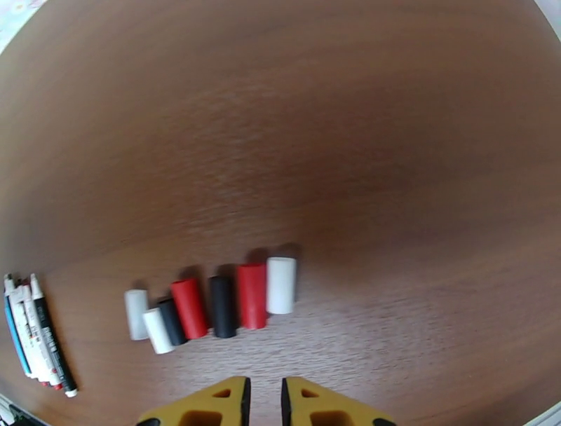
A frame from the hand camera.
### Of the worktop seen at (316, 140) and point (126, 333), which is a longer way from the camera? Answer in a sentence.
Point (126, 333) is farther.

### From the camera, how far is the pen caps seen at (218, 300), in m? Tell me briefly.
Roughly 0.177 m.

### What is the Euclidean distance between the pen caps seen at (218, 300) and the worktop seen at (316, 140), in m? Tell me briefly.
Straight line: 0.114 m.

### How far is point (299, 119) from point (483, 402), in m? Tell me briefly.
approx 0.252 m

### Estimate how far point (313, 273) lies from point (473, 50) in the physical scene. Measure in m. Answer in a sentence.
It comes to 0.204 m.

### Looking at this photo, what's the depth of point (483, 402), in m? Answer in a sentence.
Its depth is about 0.153 m.

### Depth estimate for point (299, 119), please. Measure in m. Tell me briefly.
0.171 m from the camera.

